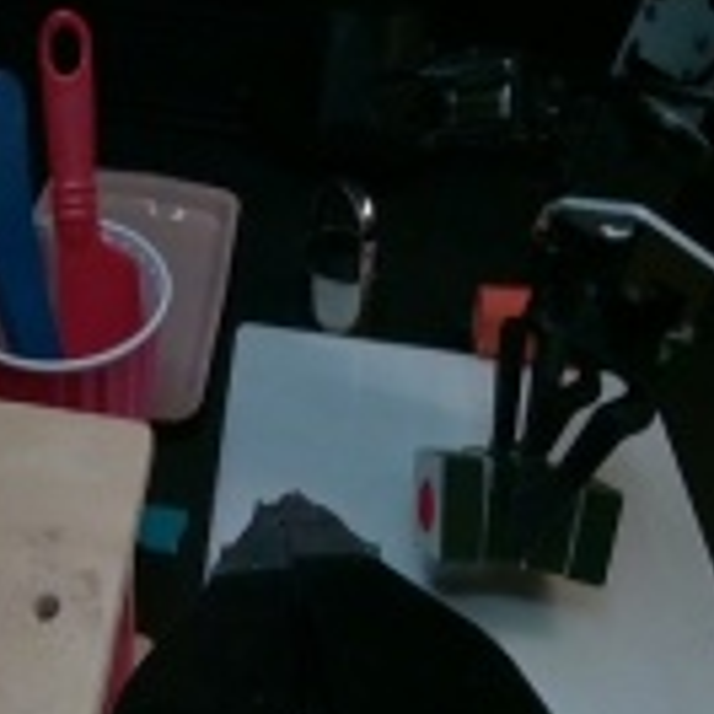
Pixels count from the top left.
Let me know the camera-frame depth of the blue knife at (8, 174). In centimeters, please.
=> 34.1
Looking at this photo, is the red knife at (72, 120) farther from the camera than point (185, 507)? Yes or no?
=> No.
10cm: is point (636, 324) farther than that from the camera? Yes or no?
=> Yes.
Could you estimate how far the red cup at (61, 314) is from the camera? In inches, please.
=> 14.1
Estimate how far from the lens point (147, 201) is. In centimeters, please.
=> 60.5
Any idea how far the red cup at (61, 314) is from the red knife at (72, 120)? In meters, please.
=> 0.063
